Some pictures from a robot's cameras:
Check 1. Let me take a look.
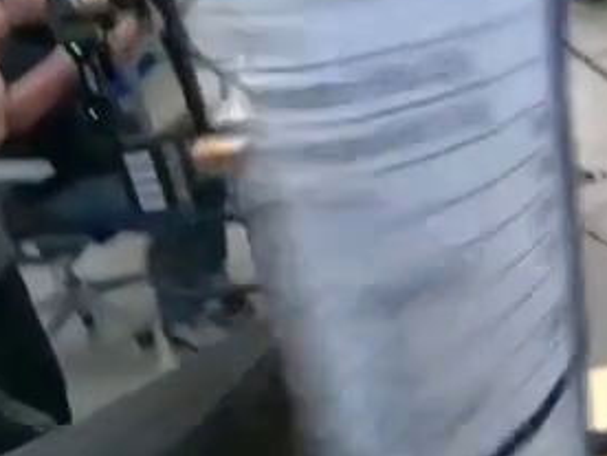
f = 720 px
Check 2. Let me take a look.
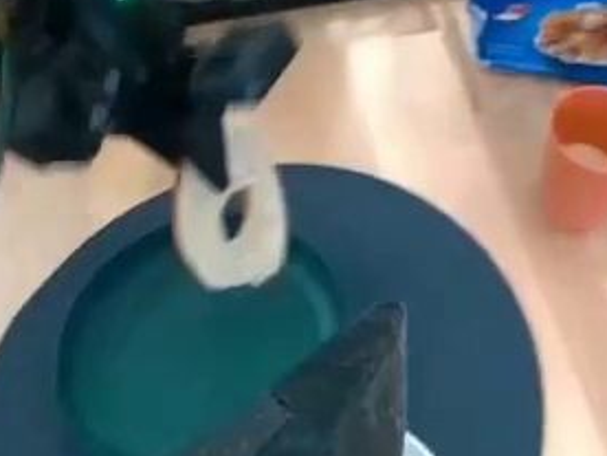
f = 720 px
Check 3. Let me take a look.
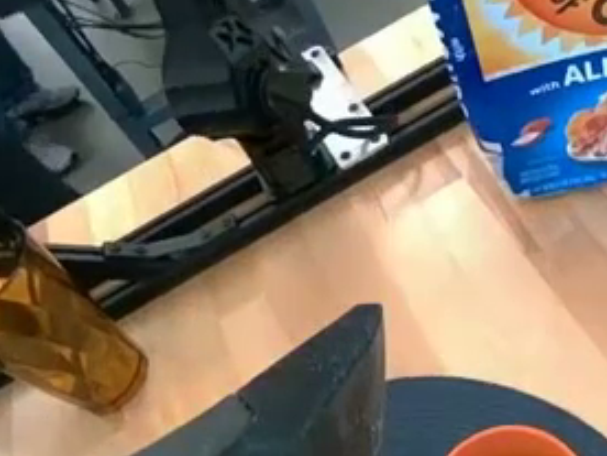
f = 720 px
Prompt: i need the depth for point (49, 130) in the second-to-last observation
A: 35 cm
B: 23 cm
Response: A

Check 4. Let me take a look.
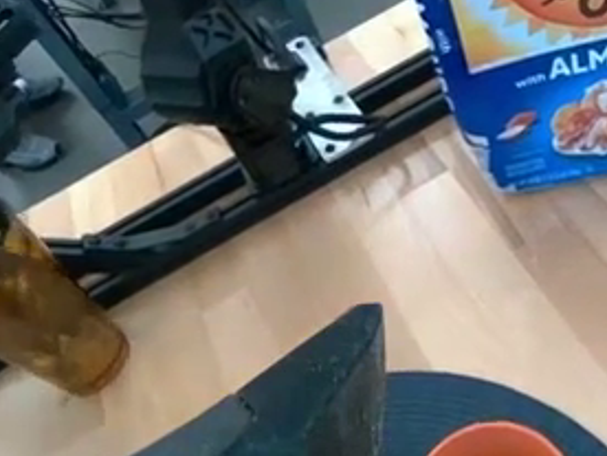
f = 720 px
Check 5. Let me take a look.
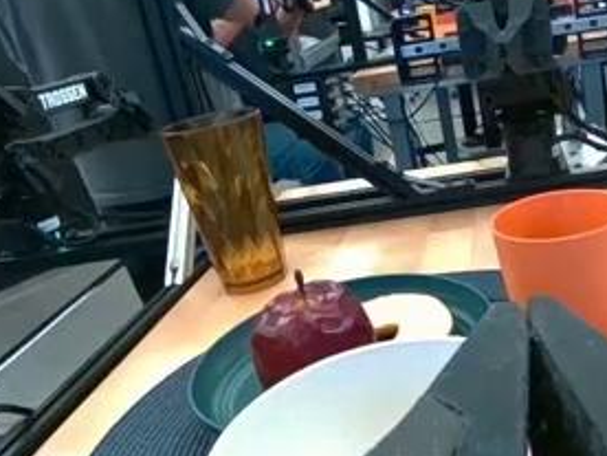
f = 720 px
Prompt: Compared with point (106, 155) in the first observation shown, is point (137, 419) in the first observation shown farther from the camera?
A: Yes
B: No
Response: B

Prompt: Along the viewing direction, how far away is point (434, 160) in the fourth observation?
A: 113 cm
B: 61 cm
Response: B

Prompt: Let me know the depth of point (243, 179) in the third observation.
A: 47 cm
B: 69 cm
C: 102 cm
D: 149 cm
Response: B

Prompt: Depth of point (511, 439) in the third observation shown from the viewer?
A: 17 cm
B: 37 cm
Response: B

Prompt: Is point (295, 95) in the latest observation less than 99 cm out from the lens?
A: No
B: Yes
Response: A

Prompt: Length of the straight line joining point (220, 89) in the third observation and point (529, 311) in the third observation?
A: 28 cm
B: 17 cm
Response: A

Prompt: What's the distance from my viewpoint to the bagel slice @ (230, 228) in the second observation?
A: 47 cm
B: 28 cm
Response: A

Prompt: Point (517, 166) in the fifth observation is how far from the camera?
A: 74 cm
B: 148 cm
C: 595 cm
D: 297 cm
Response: A

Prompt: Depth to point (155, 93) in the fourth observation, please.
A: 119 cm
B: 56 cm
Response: B

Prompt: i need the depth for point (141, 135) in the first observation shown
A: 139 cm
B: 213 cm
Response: B

